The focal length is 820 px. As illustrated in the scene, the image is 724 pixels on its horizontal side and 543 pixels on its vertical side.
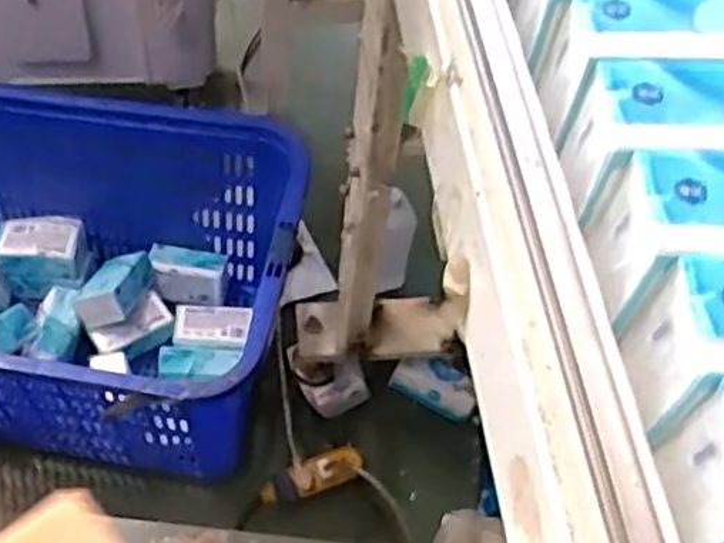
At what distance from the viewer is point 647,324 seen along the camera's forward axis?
381 millimetres

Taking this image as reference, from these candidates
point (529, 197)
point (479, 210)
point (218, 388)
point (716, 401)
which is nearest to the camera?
point (716, 401)

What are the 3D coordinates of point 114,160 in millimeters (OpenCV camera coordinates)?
(-403, -177, 1311)

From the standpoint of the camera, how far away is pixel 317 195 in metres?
1.50

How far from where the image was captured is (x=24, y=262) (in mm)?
1358

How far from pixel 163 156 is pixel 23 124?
233mm

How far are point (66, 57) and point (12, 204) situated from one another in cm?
33.8

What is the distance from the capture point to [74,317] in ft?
4.22

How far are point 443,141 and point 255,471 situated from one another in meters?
0.84

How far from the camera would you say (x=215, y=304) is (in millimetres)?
1381

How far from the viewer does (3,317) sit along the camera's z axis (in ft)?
4.11

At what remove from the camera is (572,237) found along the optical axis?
411mm

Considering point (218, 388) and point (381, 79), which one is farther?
point (218, 388)

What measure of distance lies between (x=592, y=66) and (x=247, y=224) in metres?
0.97

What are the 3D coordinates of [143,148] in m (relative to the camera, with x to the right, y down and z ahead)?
(-0.347, -0.189, 1.283)

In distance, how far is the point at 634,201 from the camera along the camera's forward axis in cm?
39.0

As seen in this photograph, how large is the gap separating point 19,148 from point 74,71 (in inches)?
12.89

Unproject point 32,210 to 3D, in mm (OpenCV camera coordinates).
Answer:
(-579, -108, 1387)

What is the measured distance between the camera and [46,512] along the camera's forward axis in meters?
0.42

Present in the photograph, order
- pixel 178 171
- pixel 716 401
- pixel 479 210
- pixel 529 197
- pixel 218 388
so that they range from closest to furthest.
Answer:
1. pixel 716 401
2. pixel 529 197
3. pixel 479 210
4. pixel 218 388
5. pixel 178 171

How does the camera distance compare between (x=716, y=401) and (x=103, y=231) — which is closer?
(x=716, y=401)

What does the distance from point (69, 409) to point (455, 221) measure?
0.75 m

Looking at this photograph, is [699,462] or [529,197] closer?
[699,462]
